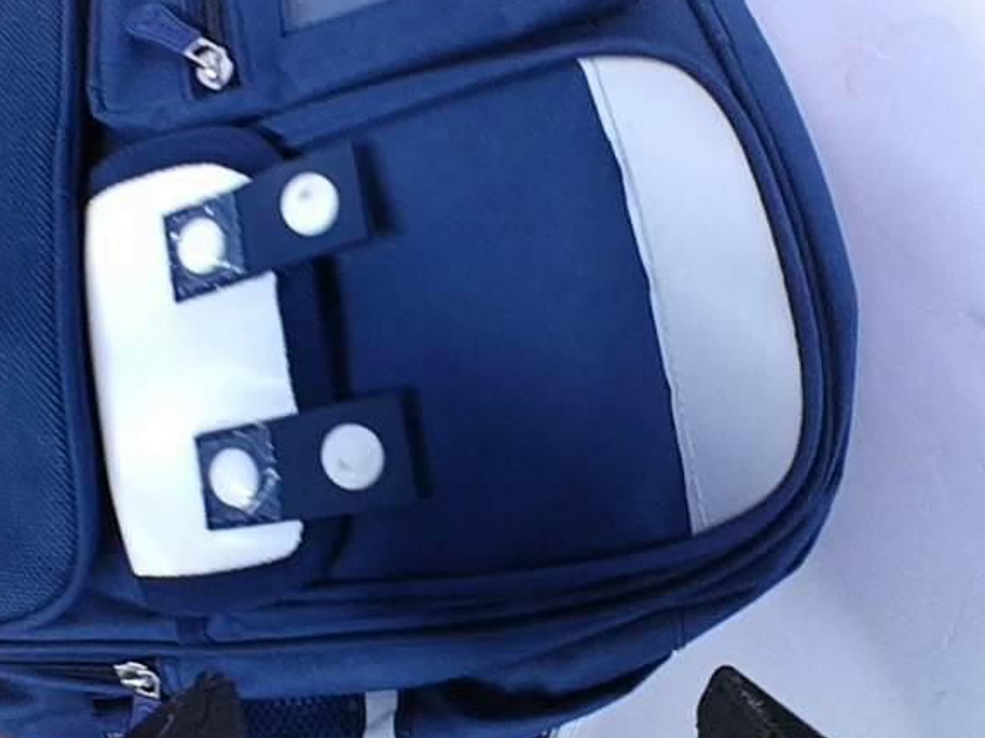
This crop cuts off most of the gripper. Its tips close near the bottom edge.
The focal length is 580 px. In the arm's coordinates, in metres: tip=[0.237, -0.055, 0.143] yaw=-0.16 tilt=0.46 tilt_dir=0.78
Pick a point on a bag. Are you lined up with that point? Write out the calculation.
Bag: pixel (379, 355)
Spot straight below the gripper: (417, 619)
Gap right in the image ≈ -0.006 m
Gap up in the image ≈ 0.063 m
Image right, in the arm's axes = (cos(yaw), sin(yaw)) = (cos(-0.16), sin(-0.16)) = (0.987, -0.159)
Image up, in the arm's axes = (-sin(yaw), cos(yaw)) = (0.159, 0.987)
Move = gap right · image right + gap up · image up = -0.006 · (0.987, -0.159) + 0.063 · (0.159, 0.987) = (0.004, 0.063) m
Goal = tip + move = (0.237, -0.055) + (0.004, 0.063) = (0.241, 0.008) m
Length of the move = √(0.004² + 0.063²) = 0.063 m
Lined up (within 0.02 m)? 0.063 ≥ 0.02, so no
